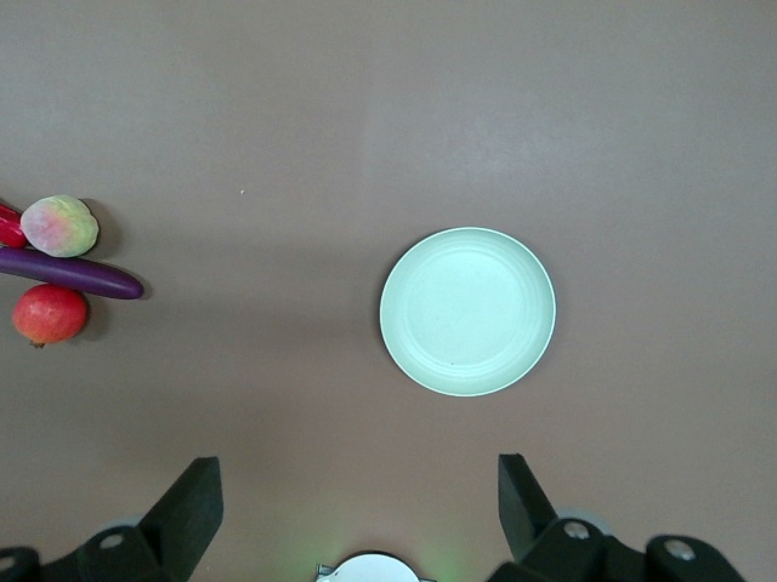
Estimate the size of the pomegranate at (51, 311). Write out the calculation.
Actual size ≈ 7.7 cm
Edges: (29, 338), (71, 290)
Size in pixels = √((71 − 29)² + (338 − 290)²) = 64 px
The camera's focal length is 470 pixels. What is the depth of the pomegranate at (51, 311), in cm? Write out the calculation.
Depth = focal length × actual size ÷ size in pixels = 470 × 7.7 ÷ 64 = 56.5 cm
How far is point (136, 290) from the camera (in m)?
0.625
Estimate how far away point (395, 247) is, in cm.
61.8
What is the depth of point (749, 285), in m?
0.609
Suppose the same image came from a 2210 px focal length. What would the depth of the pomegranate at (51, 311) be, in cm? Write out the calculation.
Depth = focal length × actual size ÷ size in pixels = 2210 × 7.7 ÷ 64 = 265.9 cm
